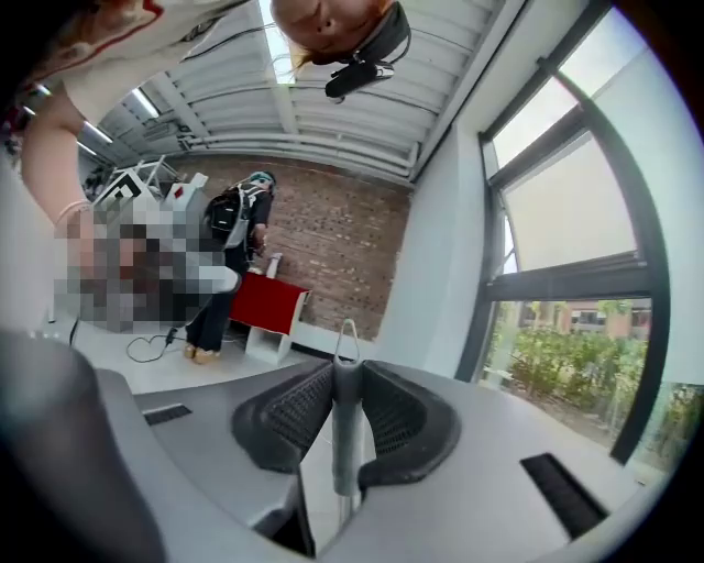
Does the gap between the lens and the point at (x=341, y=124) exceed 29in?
Yes
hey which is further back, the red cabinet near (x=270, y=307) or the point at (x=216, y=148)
The point at (x=216, y=148)
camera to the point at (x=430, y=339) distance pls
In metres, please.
Approx. 0.887m
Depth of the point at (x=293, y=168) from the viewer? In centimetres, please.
Approx. 216.6cm
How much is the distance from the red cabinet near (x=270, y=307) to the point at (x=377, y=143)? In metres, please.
Approx. 2.524m
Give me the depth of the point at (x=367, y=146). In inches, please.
Approx. 82.3in
